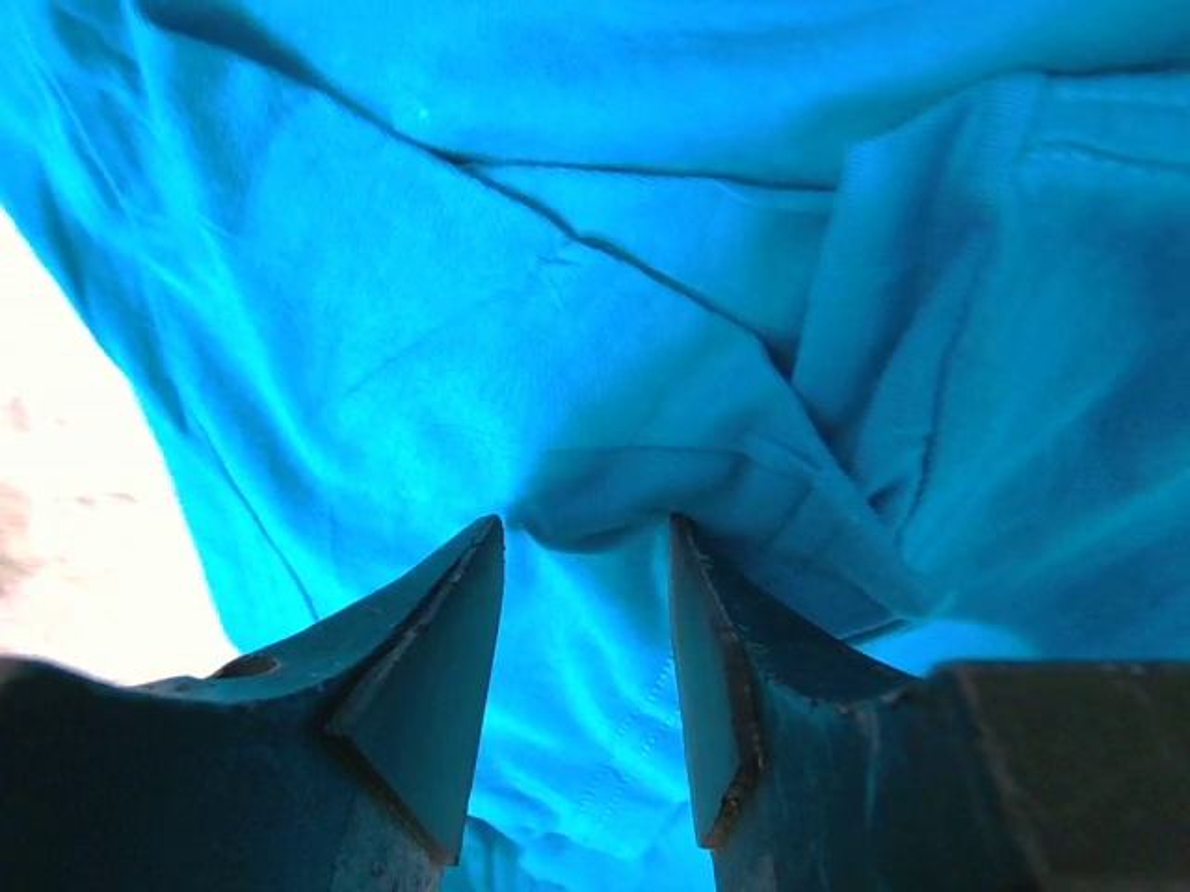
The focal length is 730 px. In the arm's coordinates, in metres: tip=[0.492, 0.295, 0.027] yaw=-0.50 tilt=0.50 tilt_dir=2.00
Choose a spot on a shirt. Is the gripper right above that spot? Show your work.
Shirt: at (465, 279)
Going straight down, the gripper lands at: (583, 532)
Gap right in the image ≈ -0.024 m
Gap up in the image ≈ 0.050 m
Image right, in the arm's axes = (cos(yaw), sin(yaw)) = (cos(-0.50), sin(-0.50)) = (0.878, -0.479)
Image up, in the arm's axes = (-sin(yaw), cos(yaw)) = (0.479, 0.878)
Move = gap right × image right + gap up × image up = -0.024 × (0.878, -0.479) + 0.050 × (0.479, 0.878) = (0.003, 0.055) m
New position = tip + move = (0.492, 0.295) + (0.003, 0.055) = (0.495, 0.350) m
Length of the move = √(0.003² + 0.055²) = 0.055 m
Lined up (within 0.02 m)? 0.055 ≥ 0.02, so no
